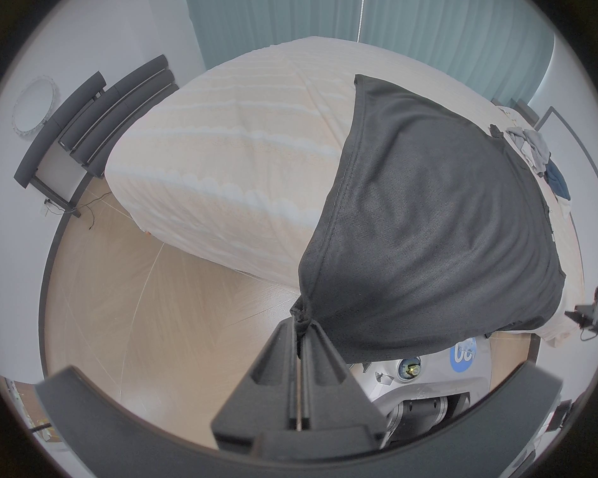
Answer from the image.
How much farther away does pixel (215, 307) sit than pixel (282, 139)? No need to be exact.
About 34 cm
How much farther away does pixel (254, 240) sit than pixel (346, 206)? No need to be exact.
About 5 cm
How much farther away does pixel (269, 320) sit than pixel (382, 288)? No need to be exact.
About 36 cm
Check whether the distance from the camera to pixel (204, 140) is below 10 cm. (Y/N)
N
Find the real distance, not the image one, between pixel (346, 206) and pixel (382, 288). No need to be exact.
About 8 cm
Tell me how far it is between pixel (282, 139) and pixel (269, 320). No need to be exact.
About 50 cm
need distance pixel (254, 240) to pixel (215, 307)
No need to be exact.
About 46 cm
